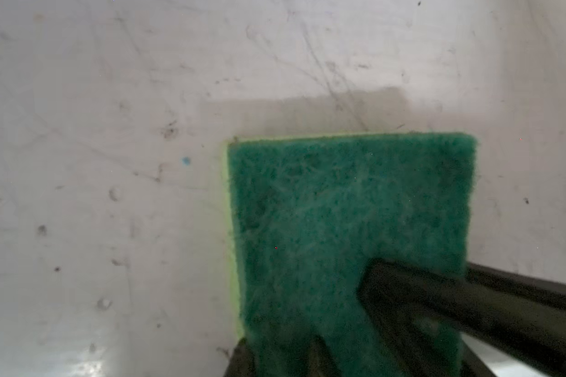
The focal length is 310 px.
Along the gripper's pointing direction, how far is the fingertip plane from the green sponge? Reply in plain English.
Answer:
Approximately 1.2 centimeters.
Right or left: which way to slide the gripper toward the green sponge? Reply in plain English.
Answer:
From what I can see, right.
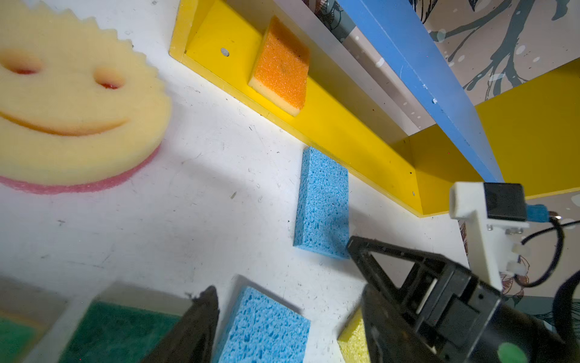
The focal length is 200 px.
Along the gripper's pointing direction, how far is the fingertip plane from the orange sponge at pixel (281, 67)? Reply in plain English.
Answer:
Approximately 21.8 centimeters.
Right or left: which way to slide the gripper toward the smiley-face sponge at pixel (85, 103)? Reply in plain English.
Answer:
From what I can see, left.
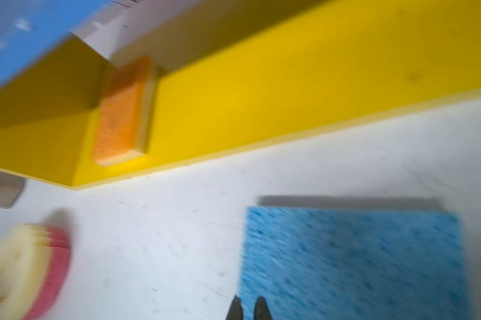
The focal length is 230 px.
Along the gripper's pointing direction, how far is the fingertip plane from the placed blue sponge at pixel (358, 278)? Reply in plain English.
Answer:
Approximately 2.7 centimeters.
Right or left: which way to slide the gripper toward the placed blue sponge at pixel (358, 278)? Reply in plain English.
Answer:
From what I can see, right.
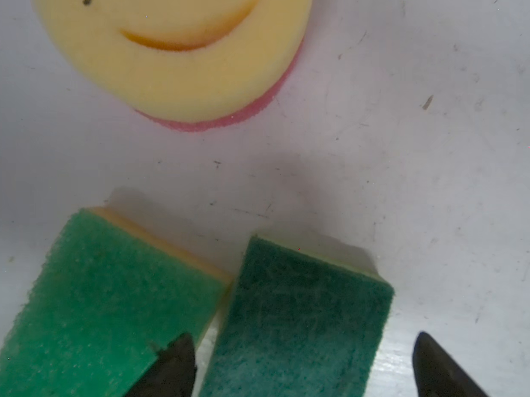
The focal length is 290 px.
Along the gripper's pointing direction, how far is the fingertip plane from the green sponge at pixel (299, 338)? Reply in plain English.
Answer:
Approximately 2.3 centimeters.
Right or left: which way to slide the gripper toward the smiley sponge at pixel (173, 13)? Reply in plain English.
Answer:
From what I can see, left.
